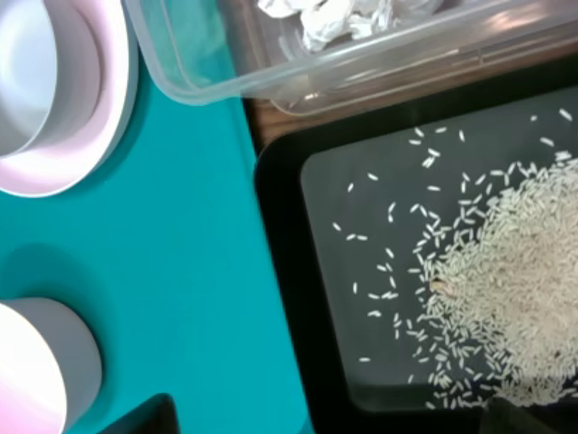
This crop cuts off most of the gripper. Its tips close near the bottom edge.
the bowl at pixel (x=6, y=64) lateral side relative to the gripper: left
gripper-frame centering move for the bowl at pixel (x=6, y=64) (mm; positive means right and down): (-229, -59)
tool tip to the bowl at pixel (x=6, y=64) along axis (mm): 275
